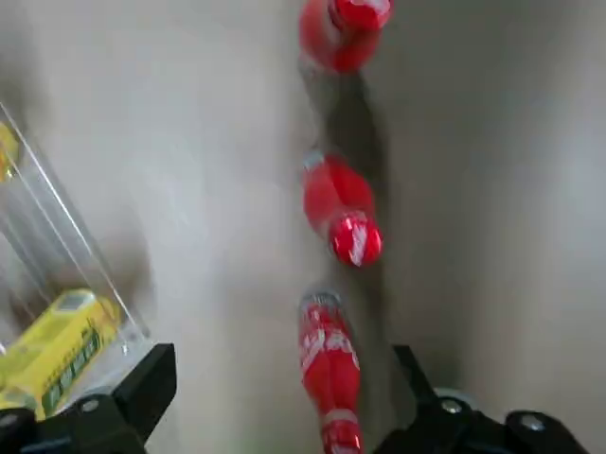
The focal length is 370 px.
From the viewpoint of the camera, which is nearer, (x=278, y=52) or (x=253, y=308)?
(x=278, y=52)

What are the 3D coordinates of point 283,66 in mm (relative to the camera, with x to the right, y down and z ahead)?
(-19, -151, 334)

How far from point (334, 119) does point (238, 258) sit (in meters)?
0.18

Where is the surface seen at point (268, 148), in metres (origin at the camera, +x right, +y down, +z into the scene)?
(-0.035, -0.081, 0.359)

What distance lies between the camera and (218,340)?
17.01 inches

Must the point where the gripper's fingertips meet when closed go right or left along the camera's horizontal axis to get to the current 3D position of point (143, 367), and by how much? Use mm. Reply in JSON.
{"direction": "left", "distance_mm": 44}

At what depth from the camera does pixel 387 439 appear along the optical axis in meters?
0.08

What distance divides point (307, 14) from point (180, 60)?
150 mm

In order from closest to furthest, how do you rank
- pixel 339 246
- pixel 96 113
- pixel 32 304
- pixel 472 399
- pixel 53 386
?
1. pixel 339 246
2. pixel 53 386
3. pixel 96 113
4. pixel 32 304
5. pixel 472 399

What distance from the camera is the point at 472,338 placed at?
17.63 inches

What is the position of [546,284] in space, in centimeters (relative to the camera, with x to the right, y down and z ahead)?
(28.4, 6.1, 42.6)

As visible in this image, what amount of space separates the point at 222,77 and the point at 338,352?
26.6 cm

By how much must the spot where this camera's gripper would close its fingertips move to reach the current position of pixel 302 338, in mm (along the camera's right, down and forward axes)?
(6, 51, 195)

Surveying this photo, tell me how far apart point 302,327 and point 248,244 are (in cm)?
10.4

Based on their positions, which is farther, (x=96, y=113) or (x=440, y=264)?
(x=440, y=264)

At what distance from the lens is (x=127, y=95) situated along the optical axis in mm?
336

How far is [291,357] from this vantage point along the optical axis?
445mm

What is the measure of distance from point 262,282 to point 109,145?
207 millimetres

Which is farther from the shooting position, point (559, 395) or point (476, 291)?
point (559, 395)

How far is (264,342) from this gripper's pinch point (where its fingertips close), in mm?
294

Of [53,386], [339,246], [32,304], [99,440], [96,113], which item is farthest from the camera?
[32,304]

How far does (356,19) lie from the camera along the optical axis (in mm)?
164

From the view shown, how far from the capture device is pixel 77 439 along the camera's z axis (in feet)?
0.27

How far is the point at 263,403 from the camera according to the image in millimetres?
468

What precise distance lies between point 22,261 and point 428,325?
1.503 feet

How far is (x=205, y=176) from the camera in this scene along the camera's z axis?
36.5 cm

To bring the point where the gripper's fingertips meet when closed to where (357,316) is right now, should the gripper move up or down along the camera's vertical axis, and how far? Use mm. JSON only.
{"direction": "down", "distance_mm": 48}
